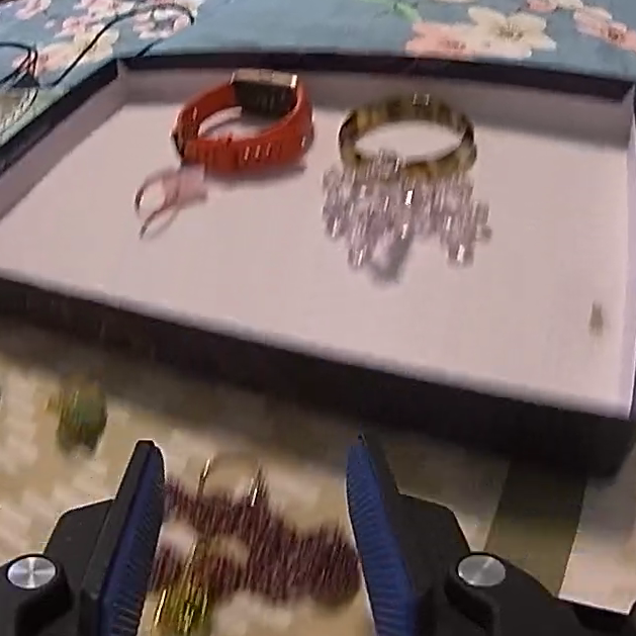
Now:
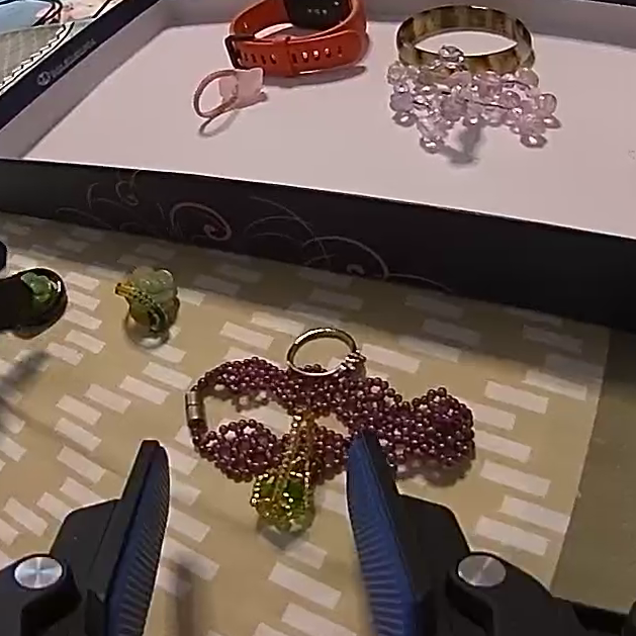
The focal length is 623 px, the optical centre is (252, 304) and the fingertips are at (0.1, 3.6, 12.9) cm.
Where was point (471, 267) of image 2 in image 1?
[375, 402]
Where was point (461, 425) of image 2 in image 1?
[347, 562]
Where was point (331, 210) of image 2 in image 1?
[240, 351]
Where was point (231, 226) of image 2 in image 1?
[156, 346]
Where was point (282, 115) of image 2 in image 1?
[219, 219]
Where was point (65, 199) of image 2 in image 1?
[7, 300]
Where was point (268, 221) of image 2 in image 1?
[190, 345]
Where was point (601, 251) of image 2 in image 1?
[493, 407]
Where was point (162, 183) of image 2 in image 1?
[93, 308]
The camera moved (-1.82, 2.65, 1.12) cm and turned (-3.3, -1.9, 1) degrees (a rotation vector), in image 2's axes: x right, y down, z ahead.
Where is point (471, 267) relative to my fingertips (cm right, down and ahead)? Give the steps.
Match in image 1: (375, 402)
Lens distortion: small
Without the rotation = (375, 402) rotated by (3.3, 1.9, -1) degrees = (397, 364)
Shift in y = 364 − 267 = 97 px
Pixels from centre = 364 − 304 = 60 px
Depth = (focal length × move down − pixels from centre × move ahead) ÷ shift = (623 × 2.65 − 60 × 1.12) ÷ 97 = (1650.95 − 67.2) ÷ 97 = 1583.75 ÷ 97 = 16.3 cm
Right of the camera ≈ 6.0 cm
Down from the camera ≈ -1.0 cm
From the fingertips = (right, down, depth) − fingertips = (6.0, -1.0, 16.3) − (0.1, 3.6, 12.9) = (5.9, -4.6, 3.4) cm
Between the fingers? no
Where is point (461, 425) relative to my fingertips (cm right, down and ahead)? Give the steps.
Match in image 1: (347, 562)
Lens distortion: too large to triangulate
Estimated depth ≈ 13.7 cm
Right of the camera ≈ 4.9 cm
Down from the camera ≈ 2.8 cm
From the fingertips = (right, down, depth) − fingertips = (4.9, 2.8, 13.7) − (0.1, 3.6, 12.9) = (4.8, -0.8, 0.8) cm
Between the fingers? maybe
